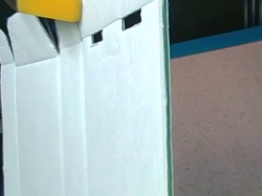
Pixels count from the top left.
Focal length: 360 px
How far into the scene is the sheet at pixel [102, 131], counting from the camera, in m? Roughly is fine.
0.16 m.

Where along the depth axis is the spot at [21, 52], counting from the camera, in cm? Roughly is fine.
28 cm.

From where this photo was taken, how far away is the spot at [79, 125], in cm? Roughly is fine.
19 cm.

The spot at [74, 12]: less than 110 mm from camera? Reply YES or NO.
NO.

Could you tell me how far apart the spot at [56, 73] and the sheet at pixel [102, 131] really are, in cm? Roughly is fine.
8 cm.

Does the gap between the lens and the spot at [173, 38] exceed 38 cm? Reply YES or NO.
YES.

